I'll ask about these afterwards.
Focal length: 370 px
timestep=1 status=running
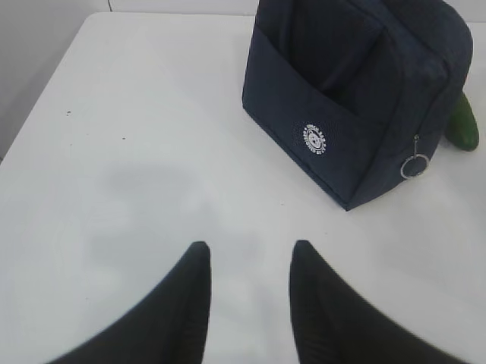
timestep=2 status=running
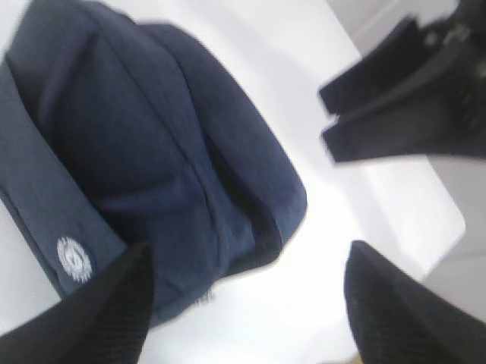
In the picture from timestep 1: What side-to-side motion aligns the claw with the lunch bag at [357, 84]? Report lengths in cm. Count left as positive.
-9.5

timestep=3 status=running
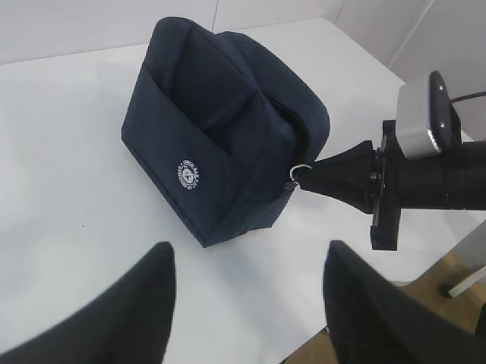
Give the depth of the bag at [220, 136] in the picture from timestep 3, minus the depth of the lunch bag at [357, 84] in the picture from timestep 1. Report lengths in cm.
6.3

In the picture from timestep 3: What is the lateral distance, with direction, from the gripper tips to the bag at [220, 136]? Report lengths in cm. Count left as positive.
2.8

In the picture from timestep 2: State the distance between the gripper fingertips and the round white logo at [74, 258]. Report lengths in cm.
19.0

